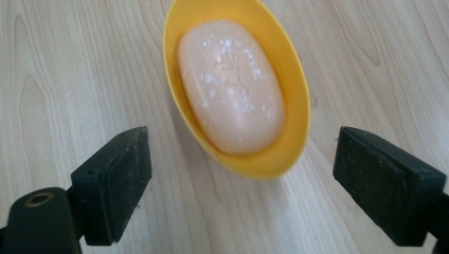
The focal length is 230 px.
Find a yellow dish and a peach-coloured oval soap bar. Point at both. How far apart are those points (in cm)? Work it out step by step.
Yellow dish: at (261, 165), depth ≈ 13.6 cm
Peach-coloured oval soap bar: at (233, 92), depth ≈ 13.5 cm
Gap across the image ≈ 4.6 cm
Depth gap = 13.6 - 13.5 = 0.1 cm
Straight-line distance = √(gap across the image² + depth gap²) = √(4.6² + 0.1²) = 4.6 cm
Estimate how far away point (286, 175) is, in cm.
17.6
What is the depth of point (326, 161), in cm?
17.7
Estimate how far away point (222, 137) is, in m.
0.134
